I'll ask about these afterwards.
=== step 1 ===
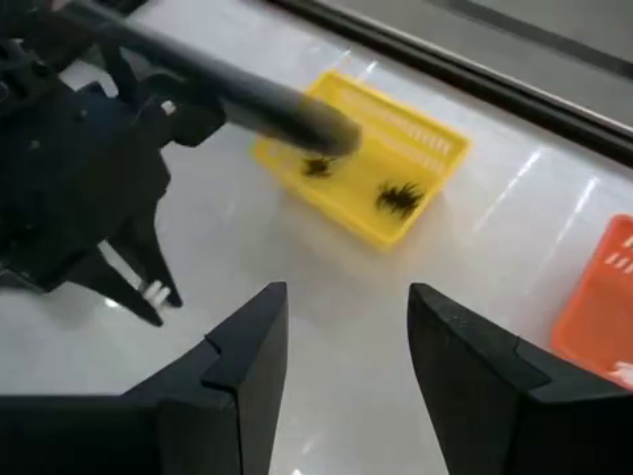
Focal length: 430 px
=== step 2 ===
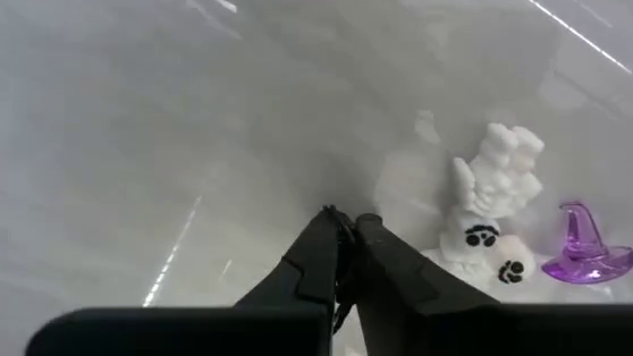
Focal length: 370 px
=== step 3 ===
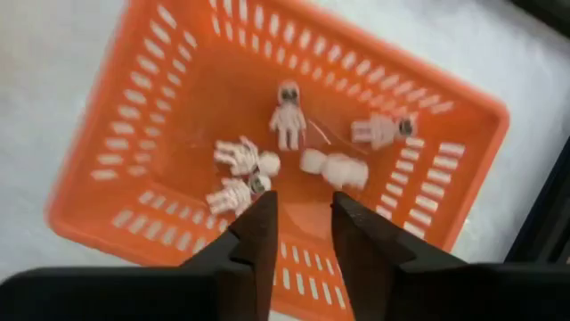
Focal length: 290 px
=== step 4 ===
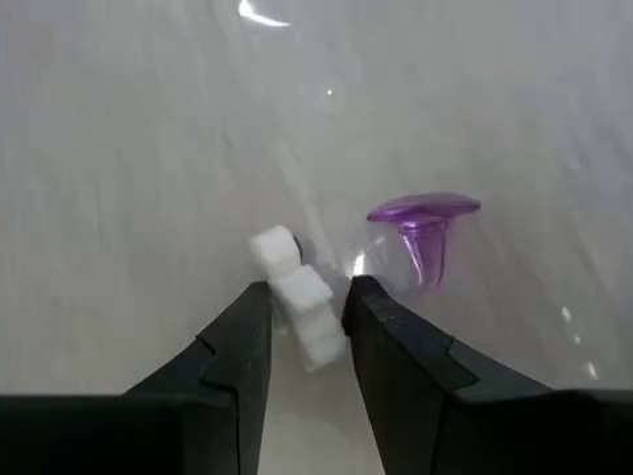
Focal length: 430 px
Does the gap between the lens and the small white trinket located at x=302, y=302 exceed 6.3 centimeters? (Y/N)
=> Y
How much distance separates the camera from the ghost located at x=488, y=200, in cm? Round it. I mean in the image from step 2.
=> 9 centimeters
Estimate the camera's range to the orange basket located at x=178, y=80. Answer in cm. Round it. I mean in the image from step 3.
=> 15 centimeters
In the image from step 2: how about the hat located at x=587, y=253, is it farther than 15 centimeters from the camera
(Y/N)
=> N
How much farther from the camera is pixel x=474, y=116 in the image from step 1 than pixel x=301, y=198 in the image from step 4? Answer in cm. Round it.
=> 32 centimeters
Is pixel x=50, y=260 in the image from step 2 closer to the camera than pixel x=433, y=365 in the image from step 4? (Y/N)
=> N
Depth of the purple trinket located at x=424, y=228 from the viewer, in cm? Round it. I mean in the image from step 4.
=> 9 centimeters
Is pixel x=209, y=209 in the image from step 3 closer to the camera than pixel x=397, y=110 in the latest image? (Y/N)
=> N
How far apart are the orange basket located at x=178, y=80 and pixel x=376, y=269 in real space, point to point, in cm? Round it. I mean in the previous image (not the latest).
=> 13 centimeters
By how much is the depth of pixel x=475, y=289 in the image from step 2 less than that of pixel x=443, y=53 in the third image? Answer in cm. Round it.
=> 11 centimeters
